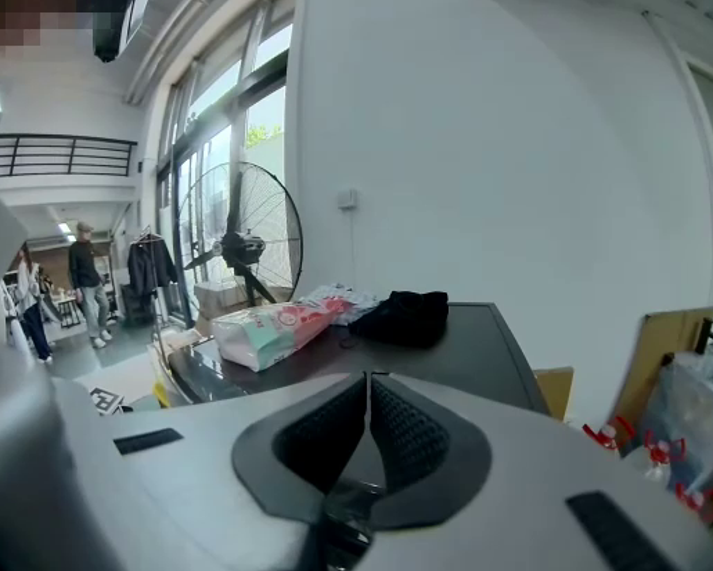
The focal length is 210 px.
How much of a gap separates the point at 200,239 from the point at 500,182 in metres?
2.767

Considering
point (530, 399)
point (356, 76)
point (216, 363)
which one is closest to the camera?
point (530, 399)

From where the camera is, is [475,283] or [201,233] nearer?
[475,283]

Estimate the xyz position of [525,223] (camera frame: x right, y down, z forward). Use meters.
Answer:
(0.628, -0.221, 0.623)

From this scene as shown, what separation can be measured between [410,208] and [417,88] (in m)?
0.545

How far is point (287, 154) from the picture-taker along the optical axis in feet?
3.238

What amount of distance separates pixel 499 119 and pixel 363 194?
0.646m

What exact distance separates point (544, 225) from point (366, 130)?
2.763ft

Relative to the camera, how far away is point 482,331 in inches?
13.87

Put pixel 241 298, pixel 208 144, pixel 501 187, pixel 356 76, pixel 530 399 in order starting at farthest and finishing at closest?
pixel 208 144, pixel 241 298, pixel 356 76, pixel 501 187, pixel 530 399

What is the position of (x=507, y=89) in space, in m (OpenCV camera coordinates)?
(0.586, -0.765, 0.501)

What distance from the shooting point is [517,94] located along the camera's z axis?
492 millimetres

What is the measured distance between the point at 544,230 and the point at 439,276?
1.487 feet

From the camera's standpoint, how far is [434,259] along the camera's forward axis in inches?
31.90

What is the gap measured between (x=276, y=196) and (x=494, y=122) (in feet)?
3.298

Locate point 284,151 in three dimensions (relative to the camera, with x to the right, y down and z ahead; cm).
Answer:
(-40.4, -71.8, 99.0)

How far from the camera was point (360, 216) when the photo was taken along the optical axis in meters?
0.906

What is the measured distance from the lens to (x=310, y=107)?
0.883m

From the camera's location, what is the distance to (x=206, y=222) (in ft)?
6.673

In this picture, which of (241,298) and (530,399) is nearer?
(530,399)

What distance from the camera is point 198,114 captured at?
1.751 m

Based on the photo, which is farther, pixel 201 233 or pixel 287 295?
pixel 201 233

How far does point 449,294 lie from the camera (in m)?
0.814
